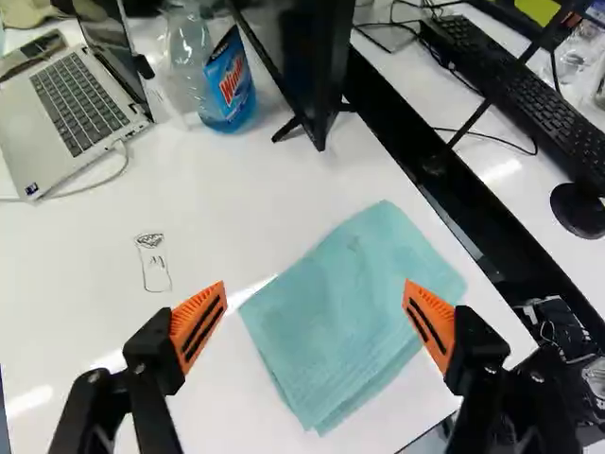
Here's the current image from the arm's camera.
Which is nearer to us in this shot, the spot at pixel column 354, row 372 or the spot at pixel column 152, row 222? Answer in a sentence.
It's the spot at pixel column 354, row 372.
What's the depth to the spot at pixel column 386, row 357? Tell me briefly.
Around 25.0 centimetres.
Note to self: check how much farther the spot at pixel column 553, row 307 is from the camera than the spot at pixel column 72, row 285. Answer in a sentence.
My estimate is 54.3 centimetres.
Can you see whether the spot at pixel column 461, row 176 or the spot at pixel column 353, row 91 is farther from the camera? Answer in a sentence.
The spot at pixel column 353, row 91 is deeper.
